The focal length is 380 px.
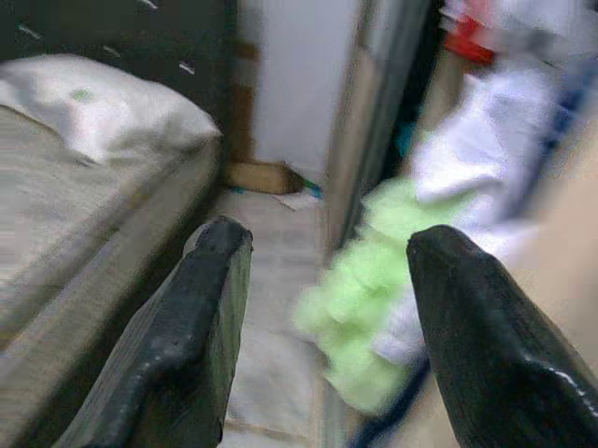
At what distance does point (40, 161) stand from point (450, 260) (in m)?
1.01

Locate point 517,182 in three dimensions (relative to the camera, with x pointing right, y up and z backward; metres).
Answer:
(0.286, 0.049, -0.495)

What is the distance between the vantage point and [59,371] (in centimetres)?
63.5

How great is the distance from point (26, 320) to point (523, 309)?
65.9 centimetres

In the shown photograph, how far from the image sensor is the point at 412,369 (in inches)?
23.22

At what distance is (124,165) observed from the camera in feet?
2.98

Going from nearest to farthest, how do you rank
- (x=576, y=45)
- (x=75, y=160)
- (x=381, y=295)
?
(x=576, y=45), (x=381, y=295), (x=75, y=160)

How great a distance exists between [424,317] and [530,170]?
0.48m

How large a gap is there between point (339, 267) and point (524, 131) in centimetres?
37.6

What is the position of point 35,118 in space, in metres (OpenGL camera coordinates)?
(-0.699, 0.270, -0.999)

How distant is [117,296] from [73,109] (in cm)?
46.1

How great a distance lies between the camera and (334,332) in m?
0.72

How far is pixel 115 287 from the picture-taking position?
781 millimetres

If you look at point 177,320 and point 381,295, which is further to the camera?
point 381,295

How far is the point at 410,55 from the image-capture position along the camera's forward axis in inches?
33.83

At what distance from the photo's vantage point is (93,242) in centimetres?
70.0

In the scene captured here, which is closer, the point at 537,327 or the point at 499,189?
the point at 537,327

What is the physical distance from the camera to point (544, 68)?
512 millimetres

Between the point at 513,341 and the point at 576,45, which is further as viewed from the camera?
the point at 576,45

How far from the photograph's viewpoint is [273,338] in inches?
40.71

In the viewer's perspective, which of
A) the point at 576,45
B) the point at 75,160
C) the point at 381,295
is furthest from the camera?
the point at 75,160

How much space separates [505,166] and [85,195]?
76.6 cm

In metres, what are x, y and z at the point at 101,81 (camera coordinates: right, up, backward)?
(-0.509, 0.356, -0.971)
